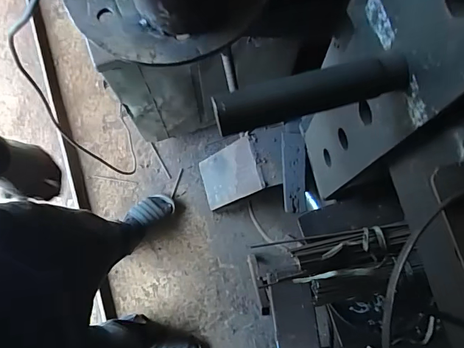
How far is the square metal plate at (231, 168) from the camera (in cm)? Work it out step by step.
Edges: (203, 184), (256, 161)
Actual span ≈ 16.4 cm
Apparent span = √((256 - 203)² + (184 - 161)²) = 58 px
Focal length ≈ 380 px
Distance = focal length · actual span / apparent span = 380 · 16.4 / 58 = 107.4 cm
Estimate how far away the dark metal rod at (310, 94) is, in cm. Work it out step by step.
Edges: (215, 116), (408, 68)
Actual span ≈ 16.1 cm
Apparent span = √((408 - 215)² + (116 - 68)²) = 199 px
Distance = focal length · actual span / apparent span = 380 · 16.1 / 199 = 30.7 cm
